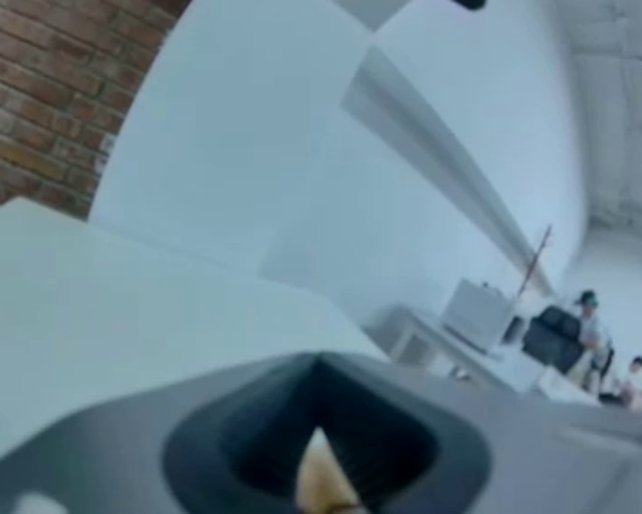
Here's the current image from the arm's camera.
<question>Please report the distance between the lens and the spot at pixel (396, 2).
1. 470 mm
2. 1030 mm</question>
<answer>1.</answer>
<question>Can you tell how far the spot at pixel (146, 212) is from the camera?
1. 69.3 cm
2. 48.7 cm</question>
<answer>2.</answer>
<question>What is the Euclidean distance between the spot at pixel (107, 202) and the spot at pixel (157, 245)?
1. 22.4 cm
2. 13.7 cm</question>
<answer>2.</answer>
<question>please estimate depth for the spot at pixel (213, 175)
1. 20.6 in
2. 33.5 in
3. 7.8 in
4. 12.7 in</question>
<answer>1.</answer>
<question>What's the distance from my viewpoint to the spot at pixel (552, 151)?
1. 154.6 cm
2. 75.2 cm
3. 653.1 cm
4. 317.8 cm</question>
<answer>1.</answer>
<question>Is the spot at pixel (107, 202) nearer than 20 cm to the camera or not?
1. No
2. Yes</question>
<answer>1.</answer>
